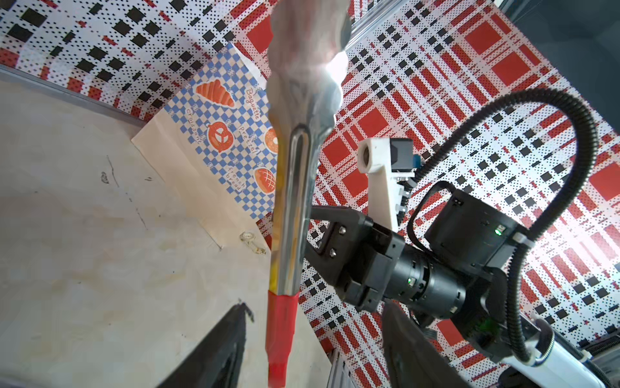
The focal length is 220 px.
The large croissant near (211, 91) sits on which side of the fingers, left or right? Should be left.
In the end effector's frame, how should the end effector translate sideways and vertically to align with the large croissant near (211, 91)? You'd move 0.18 meters left and 0.06 meters up.
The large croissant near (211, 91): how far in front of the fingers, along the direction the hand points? About 0.38 meters along the axis.
